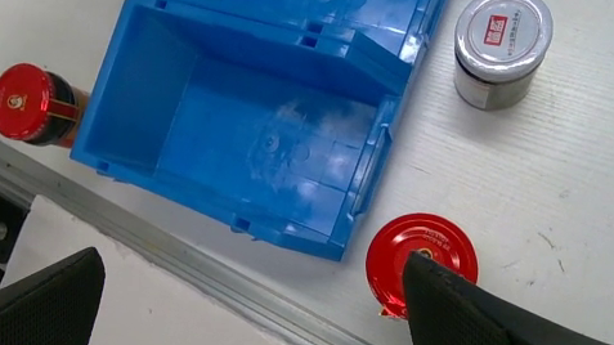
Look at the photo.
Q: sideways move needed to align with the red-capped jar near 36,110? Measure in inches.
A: Just about 7.5 inches to the left.
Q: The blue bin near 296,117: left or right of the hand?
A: right
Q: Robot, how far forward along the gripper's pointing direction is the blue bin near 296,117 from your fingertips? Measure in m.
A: 0.282 metres or so.
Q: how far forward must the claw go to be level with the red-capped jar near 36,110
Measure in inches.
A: Looks like 9.4 inches.
